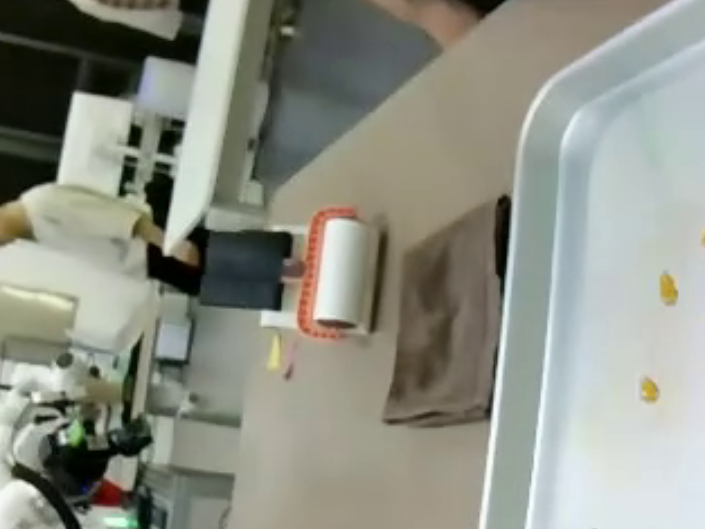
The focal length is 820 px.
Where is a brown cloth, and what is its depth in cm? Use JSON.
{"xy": [449, 305], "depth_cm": 64.3}
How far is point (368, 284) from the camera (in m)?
0.809
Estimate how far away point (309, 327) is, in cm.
81.7
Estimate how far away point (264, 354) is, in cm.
117.3
